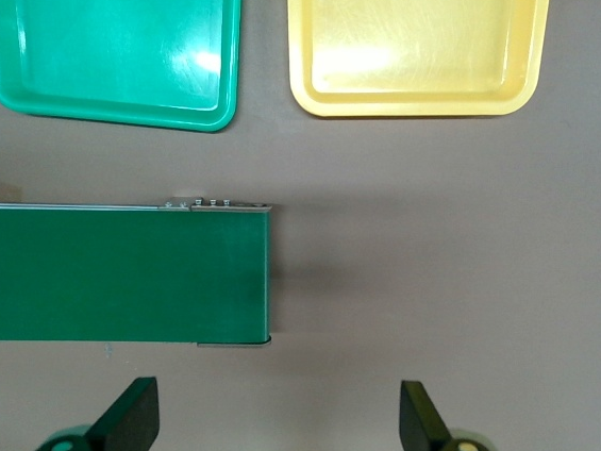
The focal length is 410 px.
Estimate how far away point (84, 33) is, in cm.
43.4
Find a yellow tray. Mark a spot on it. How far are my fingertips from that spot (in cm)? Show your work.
Where the fingertips would meet: at (283, 390), depth ≈ 16.4 cm
Yellow tray: at (393, 48), depth ≈ 44.7 cm
Forward = object depth − fingertip depth = 44.7 − 16.4 = 28.3 cm
Right of the fingertips ≈ 10.1 cm
Down from the fingertips ≈ -27.0 cm
Total distance = √(forward² + right² + down²) = √(28.3² + 10.1² + (-27.0)²) = 40.4 cm
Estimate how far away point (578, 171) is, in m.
0.493
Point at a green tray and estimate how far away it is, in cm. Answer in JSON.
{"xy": [196, 62], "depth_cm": 44.5}
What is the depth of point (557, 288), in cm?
53.4
